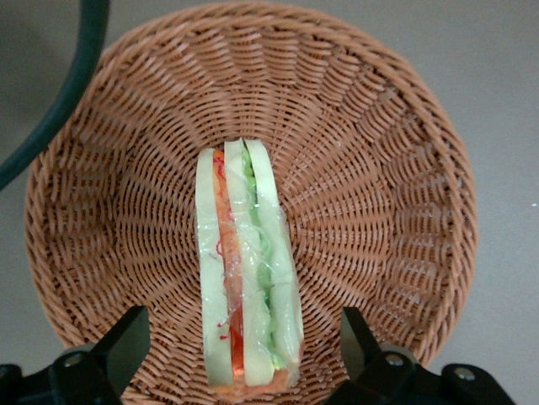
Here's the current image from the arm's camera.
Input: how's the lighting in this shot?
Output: it's fairly soft and a bit dim, with no harsh glare.
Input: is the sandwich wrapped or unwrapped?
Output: wrapped
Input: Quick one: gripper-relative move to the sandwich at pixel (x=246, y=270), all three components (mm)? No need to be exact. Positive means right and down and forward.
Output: (-1, -17, +12)
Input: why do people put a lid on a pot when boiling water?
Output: the lid traps heat so the water boils faster.
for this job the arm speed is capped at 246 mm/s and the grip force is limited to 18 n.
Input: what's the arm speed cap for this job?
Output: the arm speed is capped at 246 mm/s.
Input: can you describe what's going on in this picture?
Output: a round woven basket sits on a plain greyish surface with a packaged sandwich lying inside it. two dark gripper fingers reach in from the bottom edge, and a dark green curved tube or handle shows at the upper left.
